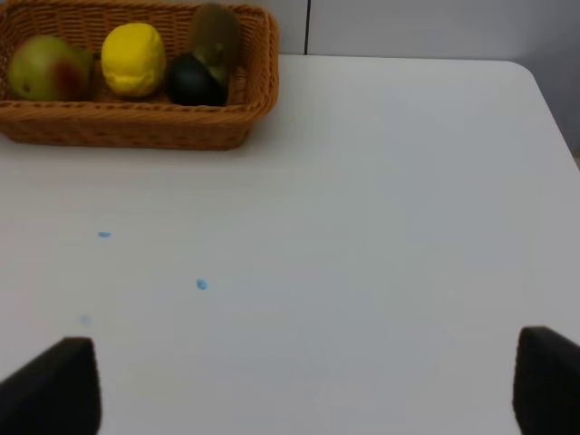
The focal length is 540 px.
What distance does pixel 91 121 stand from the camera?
1.610 ft

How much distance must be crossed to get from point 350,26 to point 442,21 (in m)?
0.106

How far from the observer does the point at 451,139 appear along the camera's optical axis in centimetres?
57.1

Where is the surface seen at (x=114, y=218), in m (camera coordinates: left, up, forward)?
(0.154, 0.001, 0.482)

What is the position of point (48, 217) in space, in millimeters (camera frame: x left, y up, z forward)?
(211, 2, 480)

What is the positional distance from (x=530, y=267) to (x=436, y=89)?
0.253m

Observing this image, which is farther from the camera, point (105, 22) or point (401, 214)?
point (105, 22)

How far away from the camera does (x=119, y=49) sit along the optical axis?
1.763 feet

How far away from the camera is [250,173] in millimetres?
526

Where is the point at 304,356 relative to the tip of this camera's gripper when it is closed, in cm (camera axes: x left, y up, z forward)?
(-0.6, -6.9, 28.2)

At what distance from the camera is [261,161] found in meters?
0.538

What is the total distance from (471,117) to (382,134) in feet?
0.344

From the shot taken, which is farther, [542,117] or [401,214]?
[542,117]

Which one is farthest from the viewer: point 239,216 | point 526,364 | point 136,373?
point 239,216

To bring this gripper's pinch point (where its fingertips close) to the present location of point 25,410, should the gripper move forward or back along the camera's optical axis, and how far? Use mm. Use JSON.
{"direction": "back", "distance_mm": 29}

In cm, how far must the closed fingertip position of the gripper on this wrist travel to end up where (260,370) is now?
28.5

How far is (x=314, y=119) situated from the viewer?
1.917ft

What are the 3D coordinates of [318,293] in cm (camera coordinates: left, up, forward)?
(-2.3, -5.9, 43.9)

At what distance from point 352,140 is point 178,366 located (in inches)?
11.48

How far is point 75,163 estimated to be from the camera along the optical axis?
0.526 m

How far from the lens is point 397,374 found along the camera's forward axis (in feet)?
1.296

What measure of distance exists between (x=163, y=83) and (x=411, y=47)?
0.976 ft

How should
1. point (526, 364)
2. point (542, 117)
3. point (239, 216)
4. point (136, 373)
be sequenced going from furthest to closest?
point (542, 117) > point (239, 216) > point (136, 373) > point (526, 364)

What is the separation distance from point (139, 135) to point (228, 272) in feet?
0.559

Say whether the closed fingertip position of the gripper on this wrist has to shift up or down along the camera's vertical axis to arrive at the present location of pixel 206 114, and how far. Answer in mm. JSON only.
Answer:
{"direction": "up", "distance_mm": 125}

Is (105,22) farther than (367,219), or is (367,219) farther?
(105,22)

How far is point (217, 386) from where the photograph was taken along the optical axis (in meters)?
0.384
